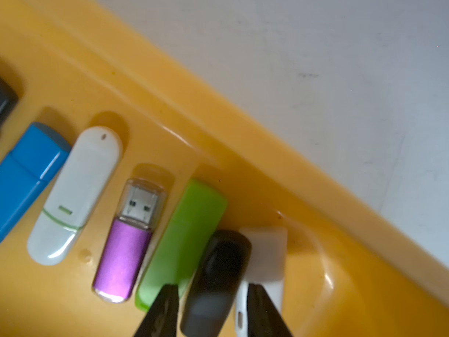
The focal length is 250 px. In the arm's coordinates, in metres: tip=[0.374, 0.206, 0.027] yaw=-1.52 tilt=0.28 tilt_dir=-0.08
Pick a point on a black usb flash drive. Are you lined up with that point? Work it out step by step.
Black usb flash drive: at (216, 270)
Spot straight below the gripper: (205, 287)
Gap right in the picture ≈ 0.004 m
Gap up in the picture ≈ 0.008 m
Picture right, in the arm's axes = (cos(yaw), sin(yaw)) = (cos(-1.52), sin(-1.52)) = (0.051, -0.999)
Picture up, in the arm's axes = (-sin(yaw), cos(yaw)) = (0.999, 0.051)
Move = gap right * picture right + gap up * picture up = 0.004 * (0.051, -0.999) + 0.008 * (0.999, 0.051) = (0.008, -0.004) m
Target = tip + move = (0.374, 0.206) + (0.008, -0.004) = (0.382, 0.202) m
Length of the move = sqrt(0.008^2 + (-0.004)^2) = 0.009 m
Lined up (within 0.02 m)? 0.009 < 0.02, so yes
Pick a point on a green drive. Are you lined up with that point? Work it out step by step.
Green drive: at (188, 224)
Spot straight below the gripper: (205, 287)
Gap right in the picture ≈ -0.007 m
Gap up in the picture ≈ 0.023 m
Picture right, in the arm's axes = (cos(yaw), sin(yaw)) = (cos(-1.52), sin(-1.52)) = (0.051, -0.999)
Picture up, in the arm's axes = (-sin(yaw), cos(yaw)) = (0.999, 0.051)
Move = gap right * picture right + gap up * picture up = -0.007 * (0.051, -0.999) + 0.023 * (0.999, 0.051) = (0.023, 0.008) m
Target = tip + move = (0.374, 0.206) + (0.023, 0.008) = (0.397, 0.214) m
Length of the move = sqrt(0.023^2 + 0.008^2) = 0.024 m
Lined up (within 0.02 m)? 0.024 >= 0.02, so no
